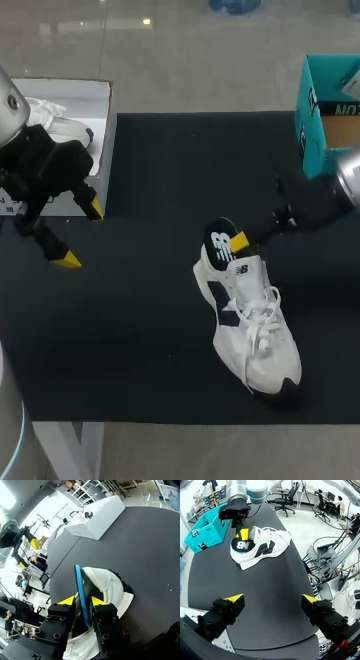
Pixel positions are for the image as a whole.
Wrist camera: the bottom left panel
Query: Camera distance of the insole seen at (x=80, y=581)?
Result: 0.3ft
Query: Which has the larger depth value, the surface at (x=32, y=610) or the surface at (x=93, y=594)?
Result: The surface at (x=32, y=610)
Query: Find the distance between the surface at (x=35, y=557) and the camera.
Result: 11.4ft
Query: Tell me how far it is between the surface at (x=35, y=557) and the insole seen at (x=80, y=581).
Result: 14.6ft
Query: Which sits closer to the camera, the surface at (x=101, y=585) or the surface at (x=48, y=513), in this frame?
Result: The surface at (x=101, y=585)
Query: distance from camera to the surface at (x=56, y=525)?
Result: 10.9ft
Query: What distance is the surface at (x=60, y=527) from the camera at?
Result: 4.0ft
